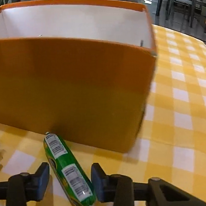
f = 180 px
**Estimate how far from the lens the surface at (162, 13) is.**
roughly 272.1 centimetres

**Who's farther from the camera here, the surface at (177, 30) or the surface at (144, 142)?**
the surface at (177, 30)

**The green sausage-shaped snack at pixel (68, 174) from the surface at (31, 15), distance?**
roughly 32.2 centimetres

